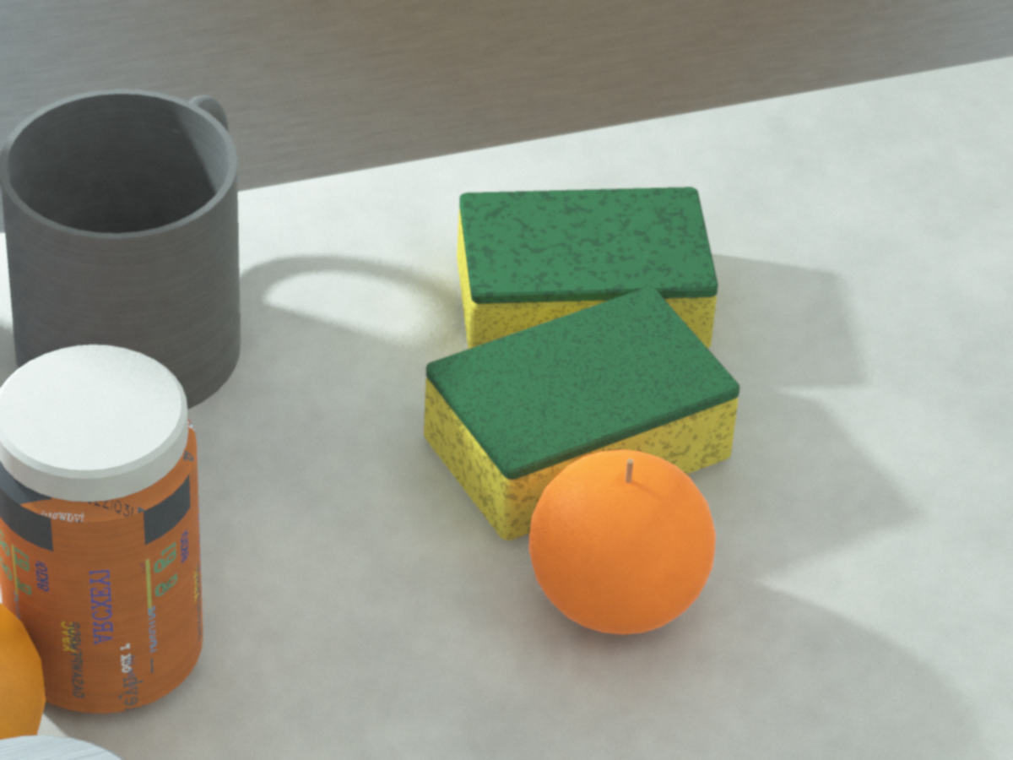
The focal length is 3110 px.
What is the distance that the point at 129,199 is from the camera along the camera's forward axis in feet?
4.178

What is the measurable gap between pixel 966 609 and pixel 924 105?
31.2 cm

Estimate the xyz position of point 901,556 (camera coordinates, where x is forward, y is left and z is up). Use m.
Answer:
(1.202, -0.153, -0.068)

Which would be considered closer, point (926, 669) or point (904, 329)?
point (926, 669)

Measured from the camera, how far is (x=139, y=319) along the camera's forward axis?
120.1 centimetres

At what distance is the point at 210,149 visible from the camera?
1.235 meters

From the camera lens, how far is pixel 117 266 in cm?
118.1

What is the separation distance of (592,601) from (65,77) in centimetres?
159.7

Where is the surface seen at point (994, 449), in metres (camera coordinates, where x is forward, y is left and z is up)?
(1.248, -0.196, -0.028)

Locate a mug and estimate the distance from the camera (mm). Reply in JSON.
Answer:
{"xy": [126, 188], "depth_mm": 1270}

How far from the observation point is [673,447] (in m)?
1.212

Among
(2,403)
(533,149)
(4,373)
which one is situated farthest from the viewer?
(533,149)

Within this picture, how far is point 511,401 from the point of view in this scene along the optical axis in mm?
1198

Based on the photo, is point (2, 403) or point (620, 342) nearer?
point (2, 403)

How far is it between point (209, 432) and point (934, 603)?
0.959 ft

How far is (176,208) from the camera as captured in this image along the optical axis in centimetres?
127.2

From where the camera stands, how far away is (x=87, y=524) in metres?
1.053

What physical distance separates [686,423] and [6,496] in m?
0.282
